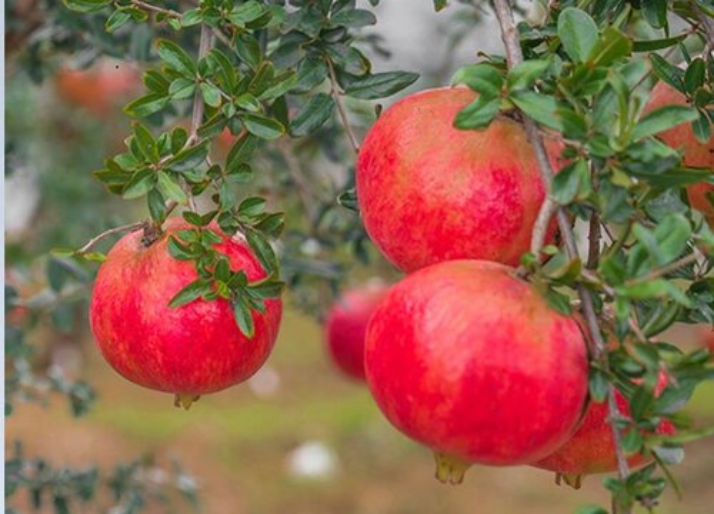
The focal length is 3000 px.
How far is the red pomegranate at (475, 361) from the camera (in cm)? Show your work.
Edges: (365, 361), (588, 361)
Actual size ≈ 8.4 cm
Apparent size = 588 − 365 = 223 px
Depth = focal length × actual size / apparent size = 3000 × 8.4 / 223 = 113.0 cm
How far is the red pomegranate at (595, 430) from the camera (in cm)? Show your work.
Edges: (533, 465), (665, 372)
Actual size ≈ 6.5 cm
Apparent size = √((665 − 533)² + (465 − 372)²) = 161 px
Depth = focal length × actual size / apparent size = 3000 × 6.5 / 161 = 121.1 cm
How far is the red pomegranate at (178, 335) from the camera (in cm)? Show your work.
Edges: (89, 310), (282, 310)
Actual size ≈ 8.0 cm
Apparent size = 282 − 89 = 193 px
Depth = focal length × actual size / apparent size = 3000 × 8.0 / 193 = 124.4 cm
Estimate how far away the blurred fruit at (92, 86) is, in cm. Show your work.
Edges: (56, 92), (141, 76)
Actual size ≈ 11.7 cm
Apparent size = √((141 − 56)² + (92 − 76)²) = 86 px
Depth = focal length × actual size / apparent size = 3000 × 11.7 / 86 = 408.1 cm
